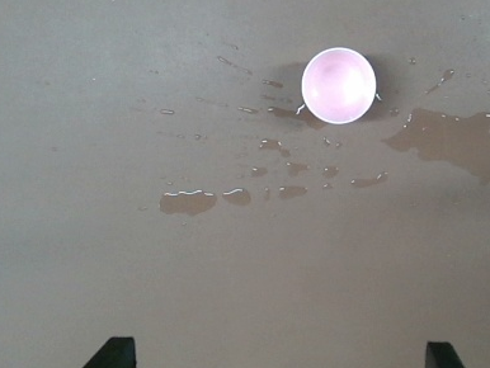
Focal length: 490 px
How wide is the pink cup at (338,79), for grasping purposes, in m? 0.077
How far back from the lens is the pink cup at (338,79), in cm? 53.4
